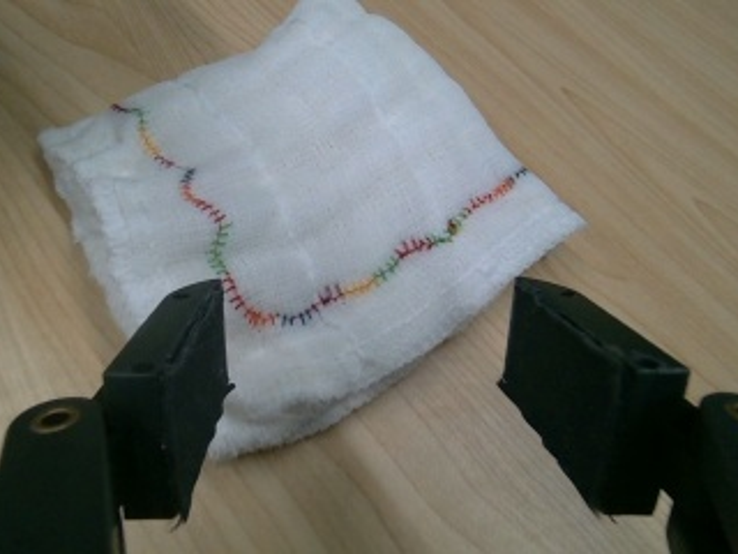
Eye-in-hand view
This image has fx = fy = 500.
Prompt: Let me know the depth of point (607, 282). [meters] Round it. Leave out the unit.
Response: 0.19

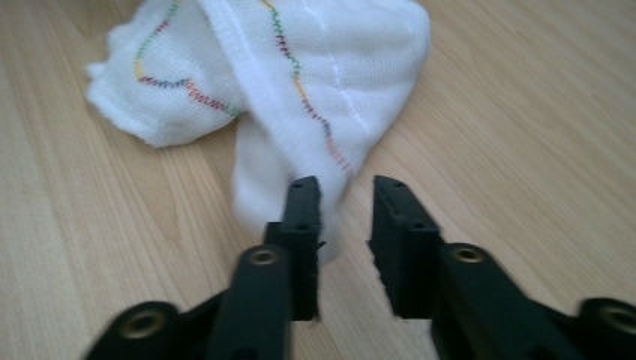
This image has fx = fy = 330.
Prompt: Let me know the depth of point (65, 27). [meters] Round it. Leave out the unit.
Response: 0.19

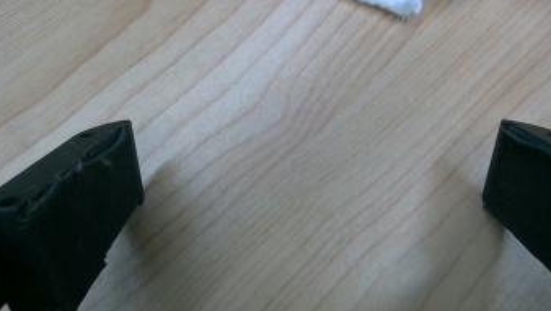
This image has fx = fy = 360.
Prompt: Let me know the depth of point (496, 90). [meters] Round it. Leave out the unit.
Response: 0.11

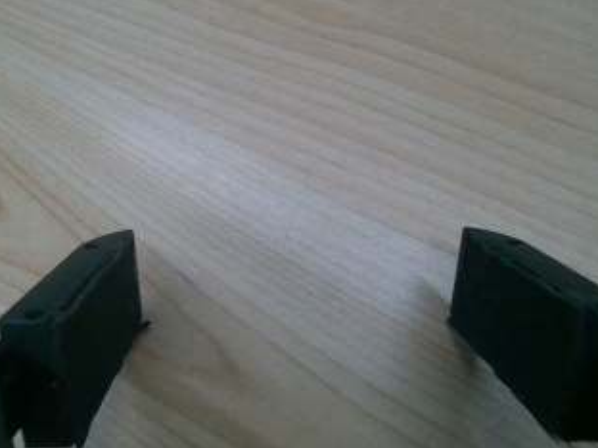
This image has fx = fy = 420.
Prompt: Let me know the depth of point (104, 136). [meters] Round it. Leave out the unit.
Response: 0.13

